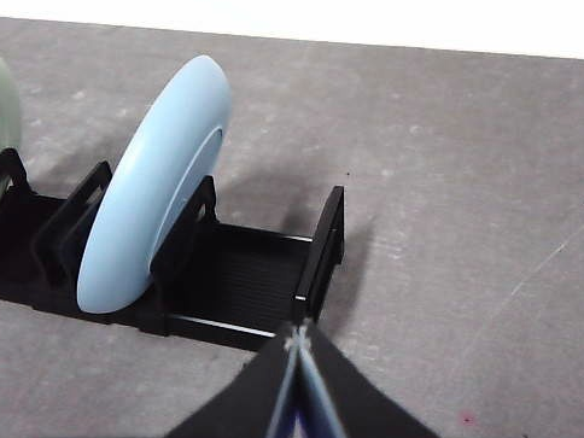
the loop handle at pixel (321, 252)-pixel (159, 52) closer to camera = loop handle at pixel (321, 252)
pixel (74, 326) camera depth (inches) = 17.2
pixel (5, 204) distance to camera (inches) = 20.2
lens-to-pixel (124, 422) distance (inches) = 14.8
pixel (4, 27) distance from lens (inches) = 34.2
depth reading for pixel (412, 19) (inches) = 28.9
